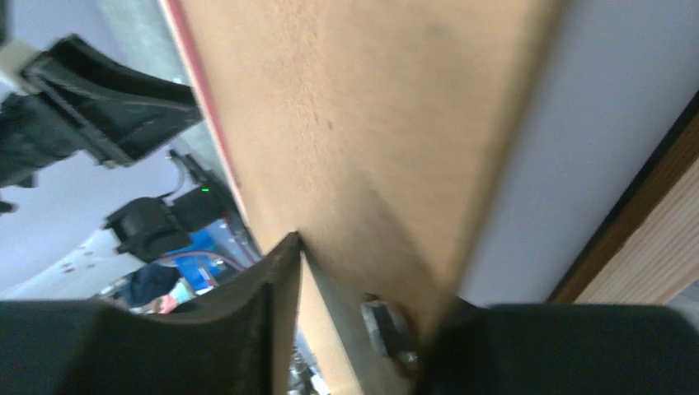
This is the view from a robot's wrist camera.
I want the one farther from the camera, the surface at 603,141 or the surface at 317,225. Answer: The surface at 317,225
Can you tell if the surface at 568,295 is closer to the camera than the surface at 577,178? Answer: No
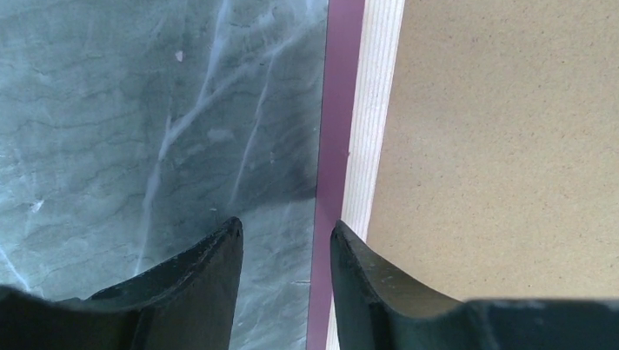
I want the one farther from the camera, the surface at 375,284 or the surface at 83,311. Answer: The surface at 375,284
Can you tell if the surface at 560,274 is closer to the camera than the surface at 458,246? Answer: No
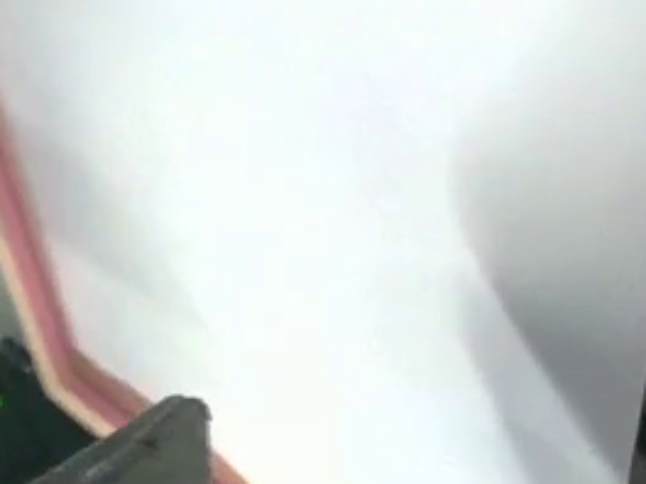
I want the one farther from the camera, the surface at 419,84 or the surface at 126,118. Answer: The surface at 126,118
